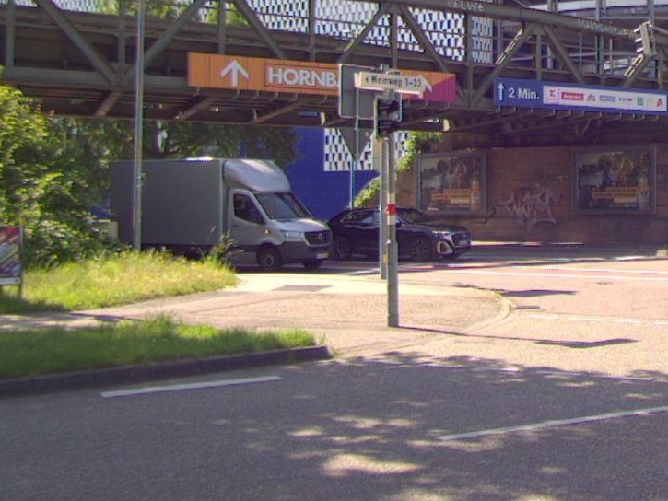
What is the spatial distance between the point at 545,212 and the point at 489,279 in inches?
862

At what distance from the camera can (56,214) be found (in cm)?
2298

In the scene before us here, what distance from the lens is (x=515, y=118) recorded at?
135ft

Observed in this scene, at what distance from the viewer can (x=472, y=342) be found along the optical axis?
10821 millimetres

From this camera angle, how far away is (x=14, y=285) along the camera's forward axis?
51.5 feet

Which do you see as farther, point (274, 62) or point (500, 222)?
point (500, 222)

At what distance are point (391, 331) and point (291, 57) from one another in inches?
782

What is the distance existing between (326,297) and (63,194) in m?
11.3

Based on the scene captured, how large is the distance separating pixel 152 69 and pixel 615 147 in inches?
765

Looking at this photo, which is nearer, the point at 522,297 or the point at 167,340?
the point at 167,340

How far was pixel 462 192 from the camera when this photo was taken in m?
42.8

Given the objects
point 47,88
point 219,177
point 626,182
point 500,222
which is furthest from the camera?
point 500,222

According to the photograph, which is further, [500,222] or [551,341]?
[500,222]

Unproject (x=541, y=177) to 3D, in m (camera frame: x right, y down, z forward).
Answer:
(9.38, -3.17, 40.41)

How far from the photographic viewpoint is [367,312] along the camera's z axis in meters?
13.7

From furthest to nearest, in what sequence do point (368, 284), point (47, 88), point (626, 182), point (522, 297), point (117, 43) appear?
point (626, 182) → point (47, 88) → point (117, 43) → point (368, 284) → point (522, 297)

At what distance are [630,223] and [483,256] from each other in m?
14.2

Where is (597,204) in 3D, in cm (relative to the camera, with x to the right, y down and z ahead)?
(1145, -186, 3850)

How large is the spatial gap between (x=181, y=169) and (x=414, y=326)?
15784mm

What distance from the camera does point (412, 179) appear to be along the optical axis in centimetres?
4430

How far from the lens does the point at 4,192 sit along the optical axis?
22.4 metres

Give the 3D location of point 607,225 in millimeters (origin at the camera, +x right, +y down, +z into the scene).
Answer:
(11924, -975, 38530)

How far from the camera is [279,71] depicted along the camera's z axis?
3026 cm
